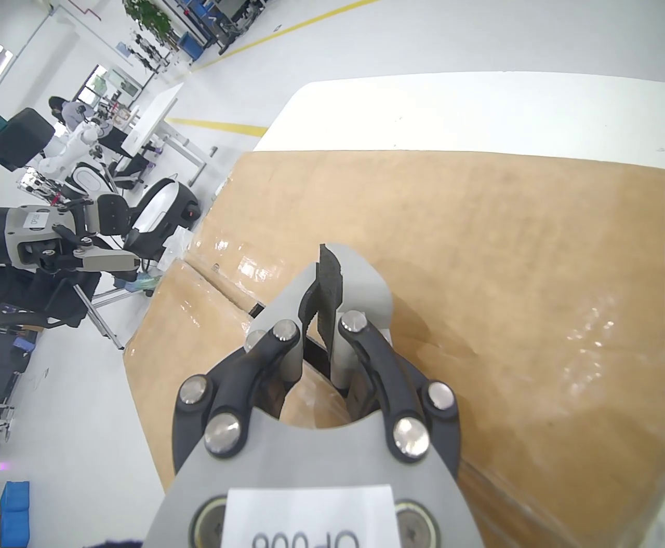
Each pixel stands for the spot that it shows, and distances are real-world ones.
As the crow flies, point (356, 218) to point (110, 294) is 7.8 ft.
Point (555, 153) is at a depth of 0.8 ft.
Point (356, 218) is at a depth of 0.5 ft.
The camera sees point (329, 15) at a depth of 7.5 ft.
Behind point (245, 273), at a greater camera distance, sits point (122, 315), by 6.2 ft.
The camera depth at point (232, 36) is 13.2 ft.
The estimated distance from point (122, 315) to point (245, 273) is 8.5 ft.
